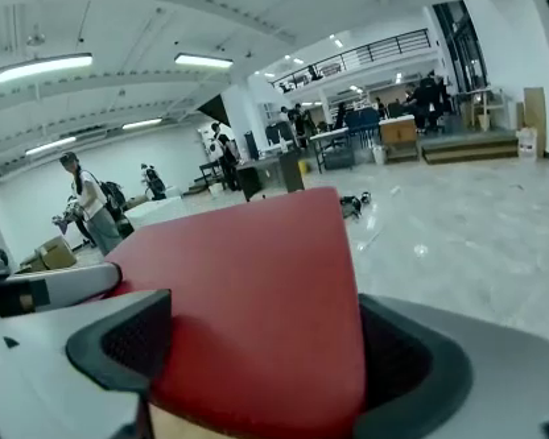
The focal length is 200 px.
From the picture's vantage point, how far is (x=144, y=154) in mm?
4543

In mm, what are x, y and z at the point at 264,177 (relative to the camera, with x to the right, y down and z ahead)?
(-140, -612, 2828)

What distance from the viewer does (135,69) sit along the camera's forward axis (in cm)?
223.2

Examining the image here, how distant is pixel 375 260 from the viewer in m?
1.340

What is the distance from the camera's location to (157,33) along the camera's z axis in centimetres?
165.5

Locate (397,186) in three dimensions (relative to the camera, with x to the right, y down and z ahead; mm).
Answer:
(1557, -387, 2280)

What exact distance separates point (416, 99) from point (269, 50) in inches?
127.30

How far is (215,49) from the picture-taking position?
8.646 feet

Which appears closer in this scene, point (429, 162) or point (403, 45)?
point (429, 162)

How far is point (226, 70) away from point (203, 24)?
1.830 metres

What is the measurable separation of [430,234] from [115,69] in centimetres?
437.1

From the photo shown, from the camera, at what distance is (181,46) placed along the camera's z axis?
2178mm

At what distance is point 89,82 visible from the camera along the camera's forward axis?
5.993 feet

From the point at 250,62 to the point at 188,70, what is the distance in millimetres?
1353

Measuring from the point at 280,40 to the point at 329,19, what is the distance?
95.6 cm

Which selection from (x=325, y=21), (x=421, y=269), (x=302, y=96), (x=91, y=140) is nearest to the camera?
(x=421, y=269)

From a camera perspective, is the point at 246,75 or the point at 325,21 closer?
the point at 325,21

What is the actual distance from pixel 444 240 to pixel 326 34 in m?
3.777

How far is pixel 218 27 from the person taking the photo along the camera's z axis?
2009 mm

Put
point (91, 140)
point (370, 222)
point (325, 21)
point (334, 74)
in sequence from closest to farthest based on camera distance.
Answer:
point (370, 222) < point (325, 21) < point (91, 140) < point (334, 74)

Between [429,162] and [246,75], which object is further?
[246,75]

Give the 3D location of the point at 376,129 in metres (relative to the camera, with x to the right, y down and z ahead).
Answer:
(2.164, -1.825, 3.672)

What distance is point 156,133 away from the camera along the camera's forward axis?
183.10 inches
